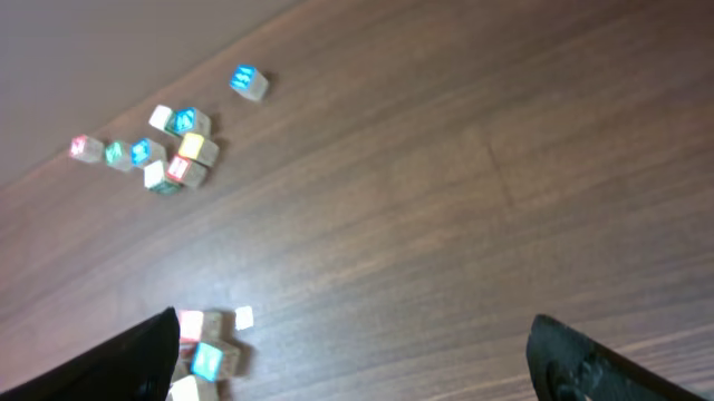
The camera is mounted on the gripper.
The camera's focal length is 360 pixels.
Seen from the camera, of point <677, 225> and point <384, 50> the further one is point <384, 50>.
distance from point <329, 177> to point <628, 193> is roughly 27 centimetres
Point <484, 147> lies at roughly 34 centimetres from the camera.
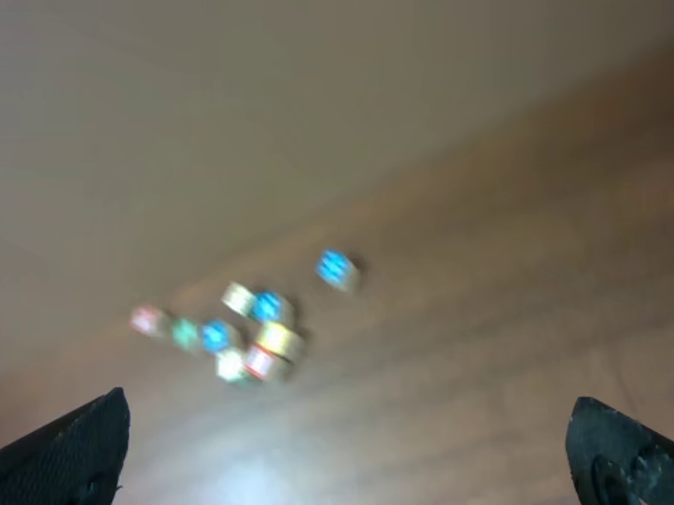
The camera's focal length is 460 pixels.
Seen from the camera, of point <121, 45> and point <368, 387> the further one is point <368, 387>.
distance from point <232, 341> to point <566, 149> is roughly 46 centimetres
Point <518, 111> lies at roughly 55 centimetres from the camera.
